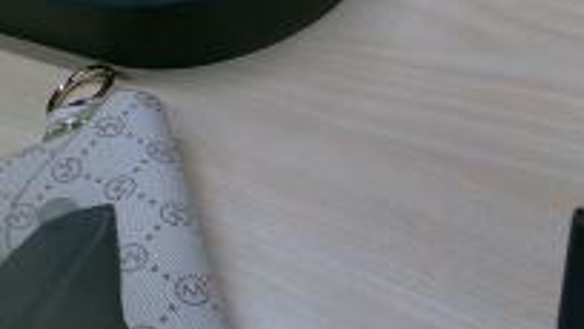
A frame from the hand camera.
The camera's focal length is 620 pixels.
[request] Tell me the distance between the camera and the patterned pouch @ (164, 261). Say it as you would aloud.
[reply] fifteen centimetres
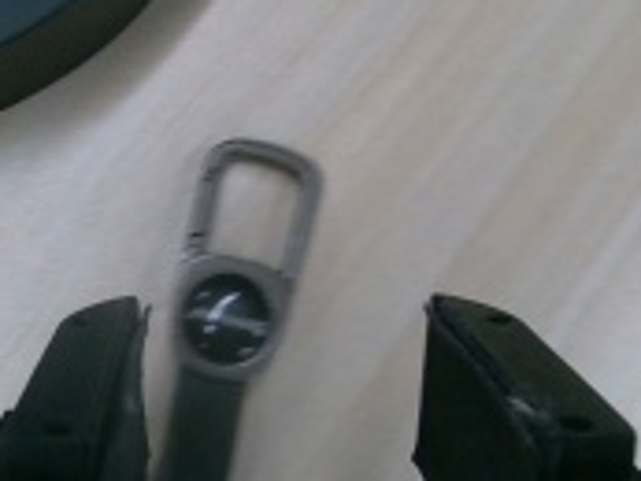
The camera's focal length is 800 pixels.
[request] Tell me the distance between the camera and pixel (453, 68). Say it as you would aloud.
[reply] sixteen centimetres
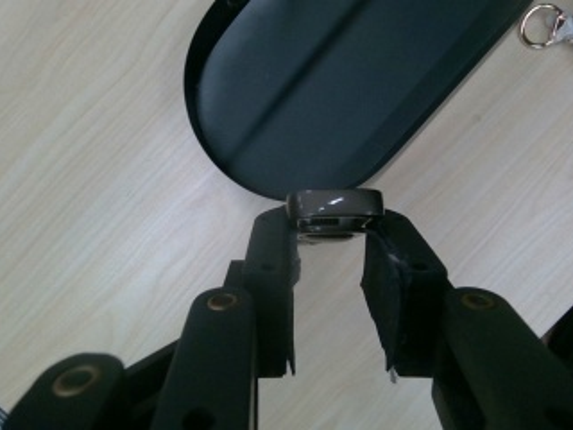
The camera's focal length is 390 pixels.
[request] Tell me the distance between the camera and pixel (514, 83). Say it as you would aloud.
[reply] twenty-eight centimetres
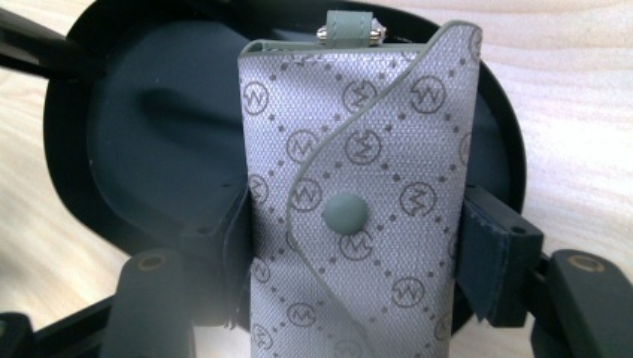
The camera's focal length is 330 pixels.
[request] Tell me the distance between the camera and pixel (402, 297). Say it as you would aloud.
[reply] eight centimetres
